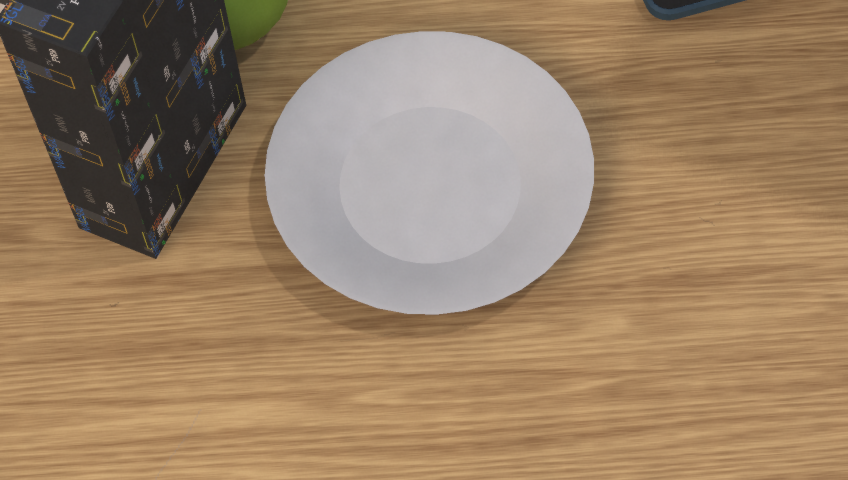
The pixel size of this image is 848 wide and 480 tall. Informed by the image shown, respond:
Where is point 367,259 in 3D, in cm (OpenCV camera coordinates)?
(-2.5, 0.9, 79.6)

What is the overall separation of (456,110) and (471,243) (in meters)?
0.071

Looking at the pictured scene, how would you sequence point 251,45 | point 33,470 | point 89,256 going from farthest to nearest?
point 251,45, point 89,256, point 33,470

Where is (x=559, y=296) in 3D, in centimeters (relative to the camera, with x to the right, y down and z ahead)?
(6.0, 2.5, 79.4)

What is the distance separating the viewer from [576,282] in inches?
31.38

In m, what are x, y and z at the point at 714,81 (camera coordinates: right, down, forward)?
(0.137, -0.075, 0.846)

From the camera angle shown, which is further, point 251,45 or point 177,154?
point 251,45

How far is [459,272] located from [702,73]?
15.9 cm

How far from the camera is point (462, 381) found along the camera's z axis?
30.54 inches

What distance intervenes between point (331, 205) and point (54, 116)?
143 mm

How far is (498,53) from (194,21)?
0.156 m

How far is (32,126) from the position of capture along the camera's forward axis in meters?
0.845

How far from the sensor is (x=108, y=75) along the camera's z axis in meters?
0.690

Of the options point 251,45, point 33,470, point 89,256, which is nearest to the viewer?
point 33,470

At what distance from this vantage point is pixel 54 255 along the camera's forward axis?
81.1cm

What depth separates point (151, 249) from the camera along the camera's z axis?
80.0 cm

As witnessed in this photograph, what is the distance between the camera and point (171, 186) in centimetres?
79.3

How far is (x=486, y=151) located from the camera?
0.826 metres

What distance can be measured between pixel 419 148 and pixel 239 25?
0.328ft

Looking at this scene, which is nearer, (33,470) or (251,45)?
(33,470)

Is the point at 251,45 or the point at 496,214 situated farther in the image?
the point at 251,45

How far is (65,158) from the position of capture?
2.479 ft

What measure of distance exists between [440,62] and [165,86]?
149 mm
